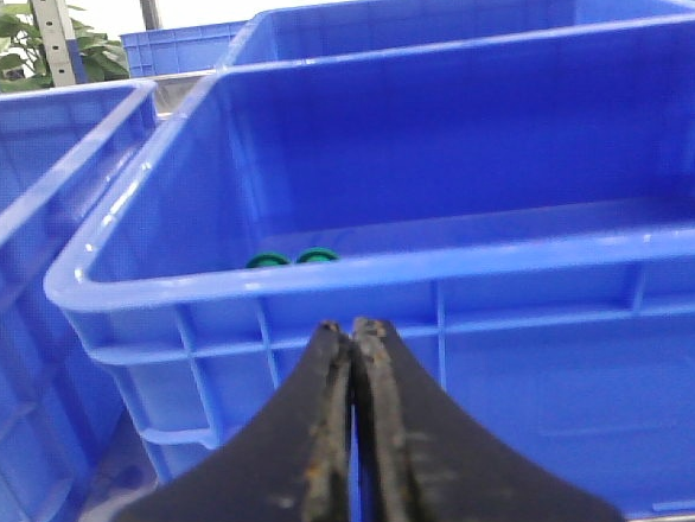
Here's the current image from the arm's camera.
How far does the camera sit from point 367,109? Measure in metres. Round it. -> approx. 0.48 metres
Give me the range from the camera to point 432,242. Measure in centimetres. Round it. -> approx. 51 centimetres
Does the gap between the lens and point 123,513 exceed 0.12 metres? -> nope
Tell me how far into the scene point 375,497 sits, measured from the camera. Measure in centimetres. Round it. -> approx. 8 centimetres
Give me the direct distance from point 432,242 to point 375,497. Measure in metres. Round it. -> approx. 0.43 metres
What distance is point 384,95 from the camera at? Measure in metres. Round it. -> approx. 0.47 metres
